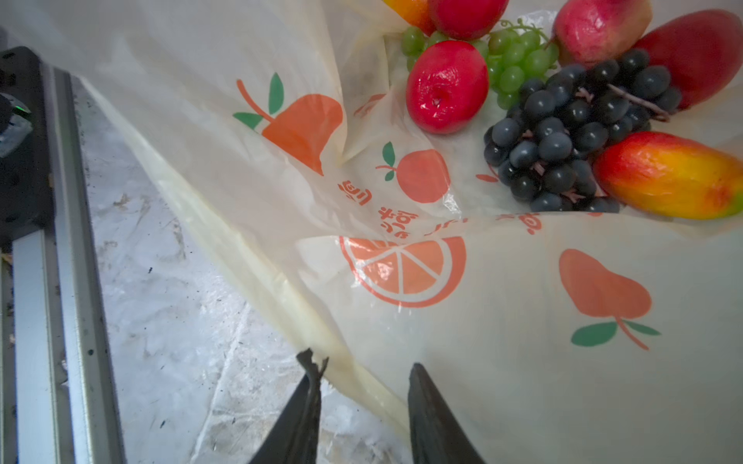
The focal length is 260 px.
The separation between the fingertips and the red apple @ (445, 86) measures 17.8 cm.
To bring the tool in line with the red-yellow mango-like fruit @ (671, 176), nudge it right.
Moving straight along its axis, the tool tip reaches the level of the red-yellow mango-like fruit @ (671, 176) after 10.7 cm.
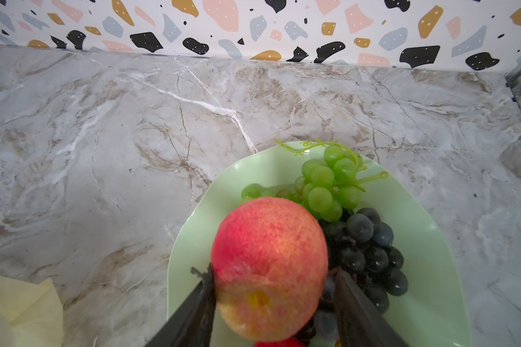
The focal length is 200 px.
The separation between the fingertips and the pale green dish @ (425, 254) measures 14.2 cm.
